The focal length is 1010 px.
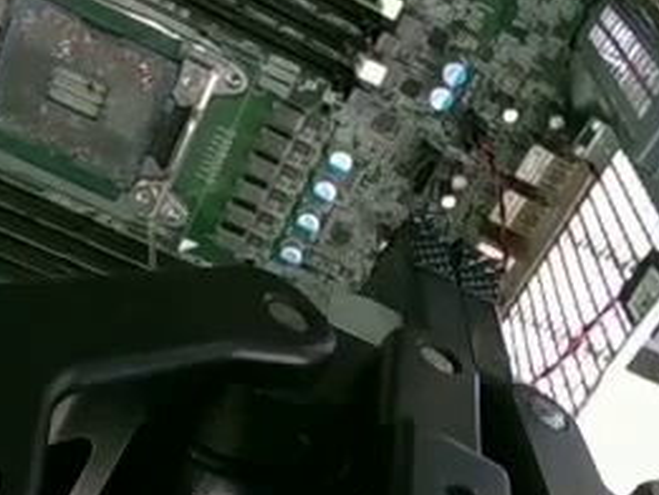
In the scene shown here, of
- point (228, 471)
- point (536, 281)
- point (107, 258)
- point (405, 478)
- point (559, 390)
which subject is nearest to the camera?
point (405, 478)

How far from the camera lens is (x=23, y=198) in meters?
0.373

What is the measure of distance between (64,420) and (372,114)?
274 millimetres

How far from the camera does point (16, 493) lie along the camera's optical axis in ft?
0.242

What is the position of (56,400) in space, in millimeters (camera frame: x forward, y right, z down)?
(87, -24, 13)

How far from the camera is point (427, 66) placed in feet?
1.135

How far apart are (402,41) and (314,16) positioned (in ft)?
0.099

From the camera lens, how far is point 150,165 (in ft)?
1.199

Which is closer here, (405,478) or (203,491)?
(405,478)

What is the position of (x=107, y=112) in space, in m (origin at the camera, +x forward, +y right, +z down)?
(0.357, -0.077, -0.046)

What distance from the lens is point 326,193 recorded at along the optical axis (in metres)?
0.360

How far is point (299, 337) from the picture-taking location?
11.2cm

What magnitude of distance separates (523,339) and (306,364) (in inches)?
8.22

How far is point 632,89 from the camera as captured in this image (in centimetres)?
26.8

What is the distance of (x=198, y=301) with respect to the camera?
4.28 inches

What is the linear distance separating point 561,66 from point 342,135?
0.078 m

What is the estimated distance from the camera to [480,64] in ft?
1.132

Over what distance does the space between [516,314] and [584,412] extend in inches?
4.36

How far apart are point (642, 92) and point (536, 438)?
16.7 centimetres

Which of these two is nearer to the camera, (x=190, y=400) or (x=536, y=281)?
(x=190, y=400)

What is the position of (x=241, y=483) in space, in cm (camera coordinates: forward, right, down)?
(11.0, -1.0, 2.6)

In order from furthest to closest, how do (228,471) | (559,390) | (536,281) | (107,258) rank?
(107,258), (536,281), (559,390), (228,471)

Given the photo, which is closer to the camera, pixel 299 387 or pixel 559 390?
pixel 299 387
